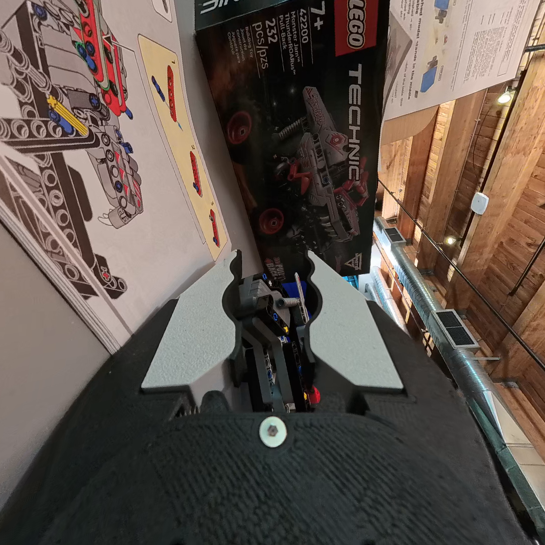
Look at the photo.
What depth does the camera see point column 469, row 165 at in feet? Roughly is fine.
Approx. 12ft.
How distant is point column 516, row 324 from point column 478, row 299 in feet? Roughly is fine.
Approx. 3ft.
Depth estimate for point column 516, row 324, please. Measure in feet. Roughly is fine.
Approx. 9ft.
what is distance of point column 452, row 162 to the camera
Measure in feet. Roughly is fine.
Approx. 13ft.
